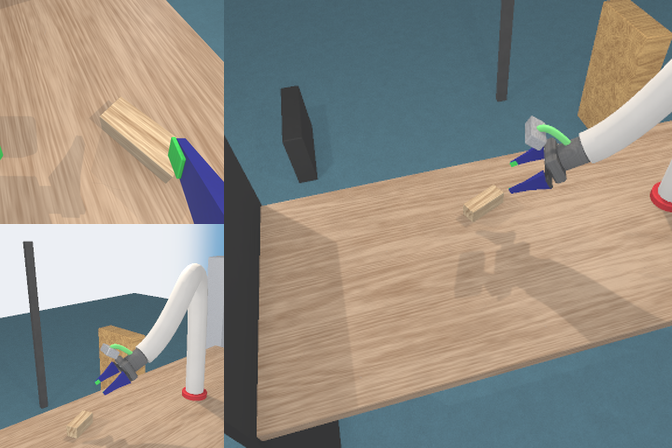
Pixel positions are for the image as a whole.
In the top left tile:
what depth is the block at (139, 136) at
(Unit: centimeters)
About 22.0 cm.
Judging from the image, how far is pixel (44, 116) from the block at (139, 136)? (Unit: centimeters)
About 13.6 cm.
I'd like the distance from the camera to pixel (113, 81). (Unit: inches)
About 11.9 in.
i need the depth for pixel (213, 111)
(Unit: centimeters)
About 27.3 cm.
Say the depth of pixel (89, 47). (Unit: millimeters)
About 338 mm.
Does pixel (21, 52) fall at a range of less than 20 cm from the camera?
No.
